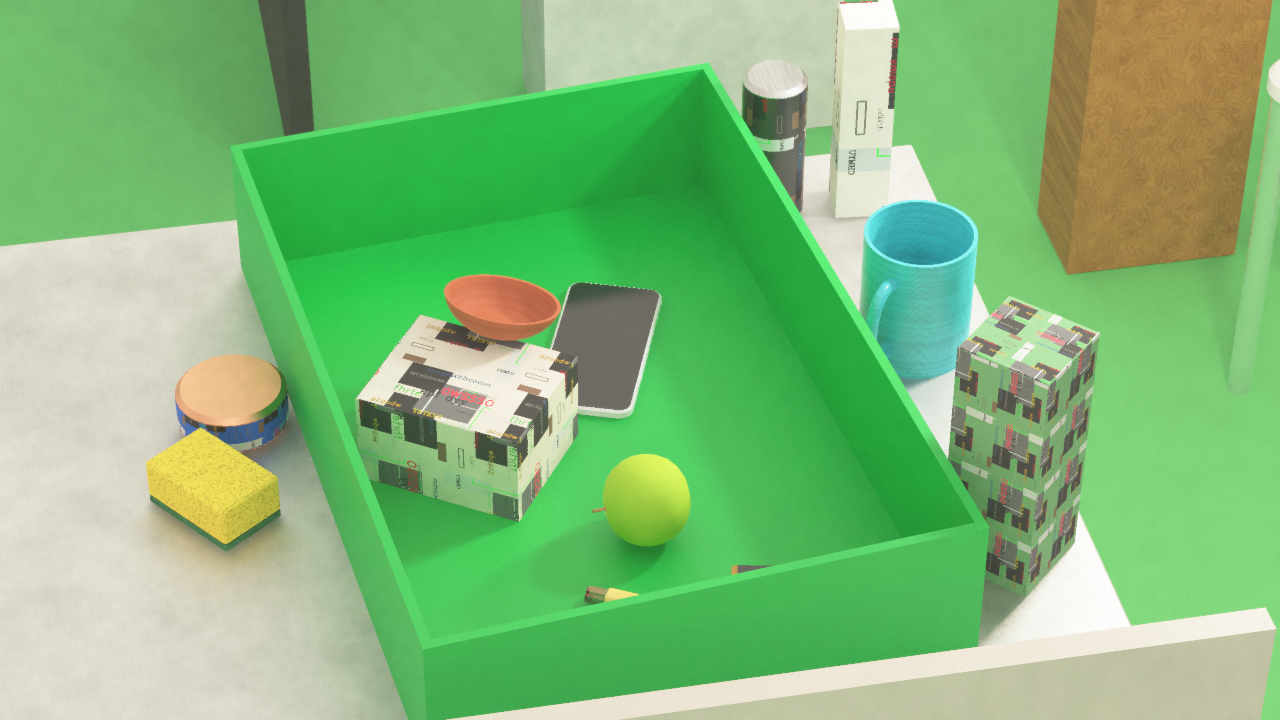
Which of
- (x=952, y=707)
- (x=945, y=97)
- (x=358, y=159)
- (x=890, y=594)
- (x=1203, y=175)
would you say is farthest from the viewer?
(x=945, y=97)

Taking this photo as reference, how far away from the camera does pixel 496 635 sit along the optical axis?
6.996 feet

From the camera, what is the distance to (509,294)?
97.60 inches

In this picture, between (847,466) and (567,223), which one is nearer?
(847,466)

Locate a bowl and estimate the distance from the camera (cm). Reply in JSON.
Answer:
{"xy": [501, 306], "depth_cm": 247.5}

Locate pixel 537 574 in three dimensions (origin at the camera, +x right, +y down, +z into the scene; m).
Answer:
(-0.074, 0.156, 2.349)

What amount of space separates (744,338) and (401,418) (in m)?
0.325

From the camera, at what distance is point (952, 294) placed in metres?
2.487

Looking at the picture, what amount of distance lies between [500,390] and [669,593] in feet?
0.957

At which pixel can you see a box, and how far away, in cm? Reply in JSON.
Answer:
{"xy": [1024, 435], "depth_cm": 225.0}

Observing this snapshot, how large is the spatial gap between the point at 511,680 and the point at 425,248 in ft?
1.925

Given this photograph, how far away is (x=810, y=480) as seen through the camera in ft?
7.976

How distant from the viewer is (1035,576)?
233.6 centimetres

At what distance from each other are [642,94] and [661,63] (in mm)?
1659

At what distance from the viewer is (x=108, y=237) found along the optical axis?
8.760ft

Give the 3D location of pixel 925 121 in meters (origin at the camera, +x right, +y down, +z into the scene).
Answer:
(0.391, -0.326, 4.433)

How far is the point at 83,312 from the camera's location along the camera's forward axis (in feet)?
8.502

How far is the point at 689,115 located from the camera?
8.785 ft
